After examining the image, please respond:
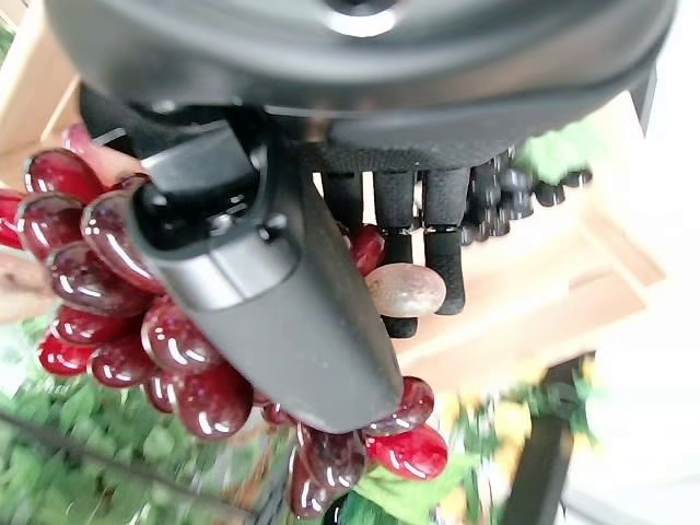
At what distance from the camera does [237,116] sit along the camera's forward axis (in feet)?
0.170

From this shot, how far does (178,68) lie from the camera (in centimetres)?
4.2

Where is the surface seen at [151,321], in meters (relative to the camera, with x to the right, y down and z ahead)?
(-0.047, 0.012, 0.078)

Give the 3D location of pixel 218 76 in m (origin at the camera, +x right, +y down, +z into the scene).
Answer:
(-0.017, -0.025, 0.043)

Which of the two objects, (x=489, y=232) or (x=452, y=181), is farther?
(x=489, y=232)

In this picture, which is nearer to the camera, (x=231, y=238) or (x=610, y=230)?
(x=231, y=238)

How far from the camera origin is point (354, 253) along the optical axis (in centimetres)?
13.3

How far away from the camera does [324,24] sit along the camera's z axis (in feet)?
0.122

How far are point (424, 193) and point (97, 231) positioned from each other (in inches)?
4.48

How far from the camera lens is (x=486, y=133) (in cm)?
5.5

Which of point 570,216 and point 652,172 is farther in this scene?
point 570,216

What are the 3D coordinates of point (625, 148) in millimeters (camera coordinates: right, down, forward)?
(176, -78, 208)

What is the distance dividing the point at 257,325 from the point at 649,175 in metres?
0.266

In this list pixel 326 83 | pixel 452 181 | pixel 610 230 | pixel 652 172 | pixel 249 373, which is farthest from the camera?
pixel 610 230

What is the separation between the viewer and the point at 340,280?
62 mm

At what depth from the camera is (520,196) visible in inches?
10.37

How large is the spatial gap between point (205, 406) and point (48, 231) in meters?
0.063

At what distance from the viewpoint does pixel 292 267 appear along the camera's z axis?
52mm

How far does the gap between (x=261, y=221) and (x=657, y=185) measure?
0.268 m

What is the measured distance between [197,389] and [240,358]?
3.6 cm

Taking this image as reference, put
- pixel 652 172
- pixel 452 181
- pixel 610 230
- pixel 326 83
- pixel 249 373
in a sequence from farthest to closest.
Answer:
pixel 610 230 > pixel 652 172 > pixel 452 181 > pixel 249 373 > pixel 326 83

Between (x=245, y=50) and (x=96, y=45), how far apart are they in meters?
0.020

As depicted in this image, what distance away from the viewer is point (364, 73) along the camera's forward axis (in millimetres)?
42
